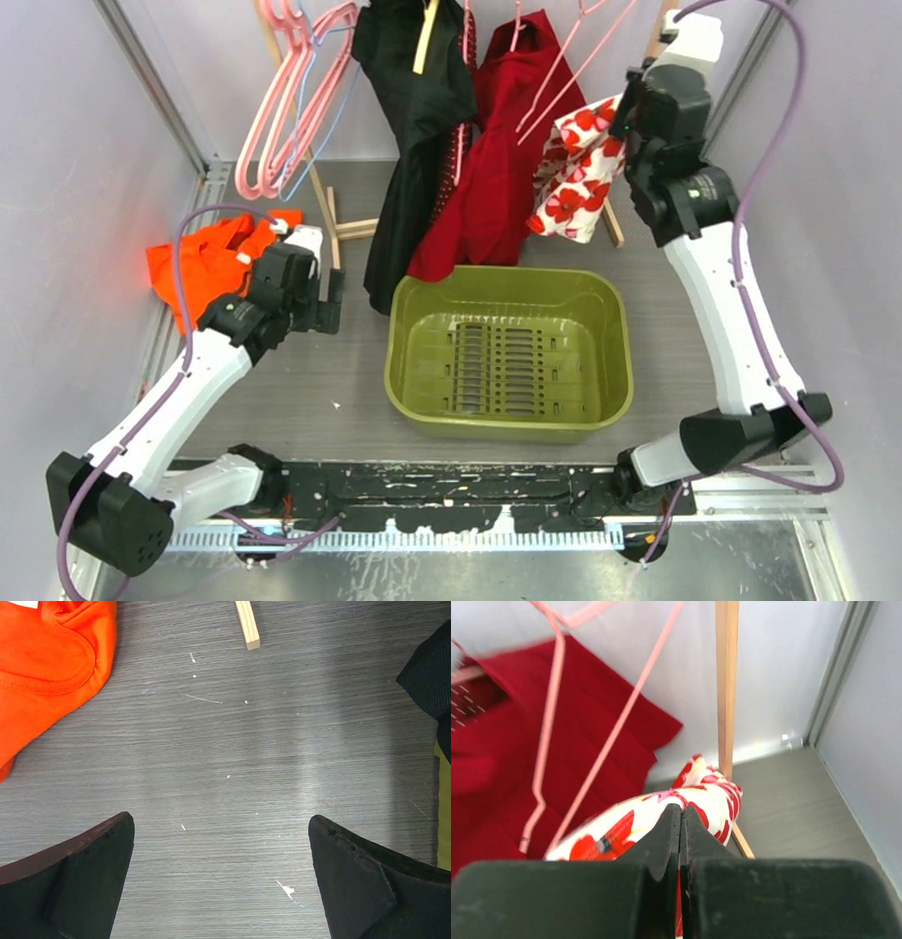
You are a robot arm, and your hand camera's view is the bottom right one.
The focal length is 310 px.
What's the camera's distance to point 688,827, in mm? That's 108 millimeters.
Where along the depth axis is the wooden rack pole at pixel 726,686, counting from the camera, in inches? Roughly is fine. It's about 13 inches away.
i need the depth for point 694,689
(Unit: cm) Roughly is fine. About 55 centimeters from the camera.
